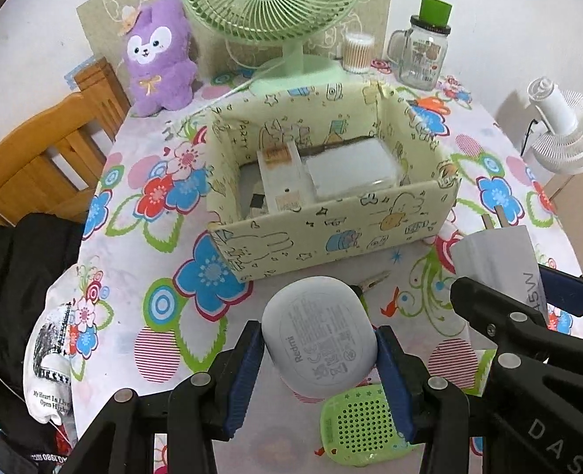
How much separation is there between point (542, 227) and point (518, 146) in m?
0.49

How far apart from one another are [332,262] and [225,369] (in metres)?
0.20

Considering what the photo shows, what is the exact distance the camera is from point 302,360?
0.10 meters

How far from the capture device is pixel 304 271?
0.26 meters

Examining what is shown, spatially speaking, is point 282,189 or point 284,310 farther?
point 282,189

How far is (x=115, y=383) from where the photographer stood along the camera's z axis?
216mm

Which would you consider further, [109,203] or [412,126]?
[109,203]

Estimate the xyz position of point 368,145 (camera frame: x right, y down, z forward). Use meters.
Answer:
(0.074, -0.092, 0.250)

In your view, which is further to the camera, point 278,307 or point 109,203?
point 109,203

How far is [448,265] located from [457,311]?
167 millimetres

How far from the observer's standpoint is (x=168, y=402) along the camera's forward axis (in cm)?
6.0

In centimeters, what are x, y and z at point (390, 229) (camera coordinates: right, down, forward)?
(8.3, -0.7, 21.7)

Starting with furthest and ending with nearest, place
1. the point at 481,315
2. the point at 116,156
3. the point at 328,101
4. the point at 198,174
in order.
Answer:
the point at 116,156 > the point at 198,174 > the point at 328,101 > the point at 481,315

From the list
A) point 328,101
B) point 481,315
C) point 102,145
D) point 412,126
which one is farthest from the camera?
point 102,145

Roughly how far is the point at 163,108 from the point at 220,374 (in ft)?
1.72

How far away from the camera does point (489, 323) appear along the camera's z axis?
0.268 feet

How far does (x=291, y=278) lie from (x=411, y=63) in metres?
0.43

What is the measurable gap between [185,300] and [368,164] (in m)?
0.22

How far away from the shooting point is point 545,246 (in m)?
0.25

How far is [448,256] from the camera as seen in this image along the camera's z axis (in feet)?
0.84

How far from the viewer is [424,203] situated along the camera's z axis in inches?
7.53

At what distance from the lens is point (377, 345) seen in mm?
101

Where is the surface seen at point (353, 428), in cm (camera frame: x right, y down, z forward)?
(4.9, 16.0, 18.0)
